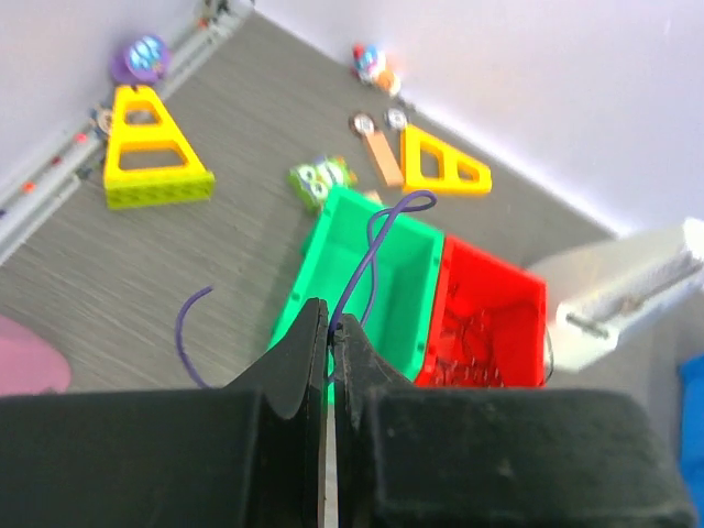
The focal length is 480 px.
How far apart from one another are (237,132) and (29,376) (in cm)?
32.9

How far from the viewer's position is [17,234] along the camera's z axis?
396 millimetres

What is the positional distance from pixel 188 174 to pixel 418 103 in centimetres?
35.6

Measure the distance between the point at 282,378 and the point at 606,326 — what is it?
0.493 metres

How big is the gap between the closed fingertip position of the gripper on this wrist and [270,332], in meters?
0.297

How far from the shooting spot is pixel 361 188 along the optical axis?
1.809ft

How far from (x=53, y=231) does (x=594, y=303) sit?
0.507 m

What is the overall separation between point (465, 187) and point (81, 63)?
445 millimetres

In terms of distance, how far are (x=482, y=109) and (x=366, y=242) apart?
0.956 ft

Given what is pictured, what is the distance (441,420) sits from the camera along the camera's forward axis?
3.3 cm

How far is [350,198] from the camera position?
17.26 inches

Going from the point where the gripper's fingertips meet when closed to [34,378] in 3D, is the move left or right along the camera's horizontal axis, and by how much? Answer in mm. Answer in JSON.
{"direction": "left", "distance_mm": 197}

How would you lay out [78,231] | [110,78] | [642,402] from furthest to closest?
[642,402] → [110,78] → [78,231]

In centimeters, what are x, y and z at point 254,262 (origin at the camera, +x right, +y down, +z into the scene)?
(-9.5, -0.2, 46.1)

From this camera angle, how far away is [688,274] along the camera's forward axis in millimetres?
417

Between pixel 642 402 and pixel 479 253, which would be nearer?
pixel 479 253

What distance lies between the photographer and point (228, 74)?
558 mm

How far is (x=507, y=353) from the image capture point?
1.573 feet

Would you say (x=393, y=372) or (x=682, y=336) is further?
(x=682, y=336)

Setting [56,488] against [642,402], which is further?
[642,402]

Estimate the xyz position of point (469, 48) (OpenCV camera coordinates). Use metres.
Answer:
(0.145, -0.266, 0.589)

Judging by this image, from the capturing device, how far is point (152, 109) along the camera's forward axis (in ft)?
1.578

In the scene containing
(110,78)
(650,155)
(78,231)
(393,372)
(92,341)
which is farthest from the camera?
(650,155)

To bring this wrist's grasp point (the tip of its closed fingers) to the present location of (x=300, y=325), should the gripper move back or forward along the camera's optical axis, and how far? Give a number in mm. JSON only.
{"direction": "back", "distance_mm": 24}

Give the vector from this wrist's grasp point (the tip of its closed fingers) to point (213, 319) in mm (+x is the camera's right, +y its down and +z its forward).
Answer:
(-117, 31, 272)

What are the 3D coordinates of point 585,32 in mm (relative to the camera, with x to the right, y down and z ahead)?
(261, -259, 534)

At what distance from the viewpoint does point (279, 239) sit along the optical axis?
1.584 ft
